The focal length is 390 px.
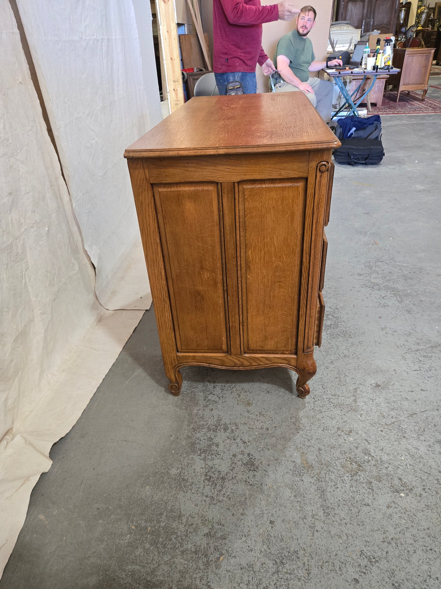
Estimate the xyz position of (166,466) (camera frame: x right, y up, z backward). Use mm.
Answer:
(-186, -586, -1339)

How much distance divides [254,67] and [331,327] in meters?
1.90

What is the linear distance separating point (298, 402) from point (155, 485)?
63 centimetres

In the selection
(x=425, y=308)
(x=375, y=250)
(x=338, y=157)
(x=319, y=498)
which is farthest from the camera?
(x=338, y=157)

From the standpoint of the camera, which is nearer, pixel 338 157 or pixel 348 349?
pixel 348 349

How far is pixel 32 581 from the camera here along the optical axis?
1.06 meters

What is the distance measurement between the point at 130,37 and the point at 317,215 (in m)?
2.18

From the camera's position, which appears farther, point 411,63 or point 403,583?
point 411,63

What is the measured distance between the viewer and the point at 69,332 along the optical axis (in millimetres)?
1854

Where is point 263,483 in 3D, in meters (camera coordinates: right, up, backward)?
(0.14, -0.61, -1.27)

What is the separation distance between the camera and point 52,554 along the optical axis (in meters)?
1.12

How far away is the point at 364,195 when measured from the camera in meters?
3.45

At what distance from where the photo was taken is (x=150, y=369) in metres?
1.79

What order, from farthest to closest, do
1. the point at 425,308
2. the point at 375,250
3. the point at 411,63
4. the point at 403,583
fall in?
the point at 411,63 → the point at 375,250 → the point at 425,308 → the point at 403,583

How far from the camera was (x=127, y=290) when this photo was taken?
2.35 metres

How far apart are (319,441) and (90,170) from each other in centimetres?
170

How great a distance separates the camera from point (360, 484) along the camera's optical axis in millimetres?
1242

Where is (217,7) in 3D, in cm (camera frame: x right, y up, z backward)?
(-2, 176, -240)

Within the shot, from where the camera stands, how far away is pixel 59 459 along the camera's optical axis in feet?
4.58

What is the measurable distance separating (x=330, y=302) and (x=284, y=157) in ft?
3.83

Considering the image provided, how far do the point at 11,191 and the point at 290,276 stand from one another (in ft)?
3.43

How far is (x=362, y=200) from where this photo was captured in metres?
3.35

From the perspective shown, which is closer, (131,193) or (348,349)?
(348,349)
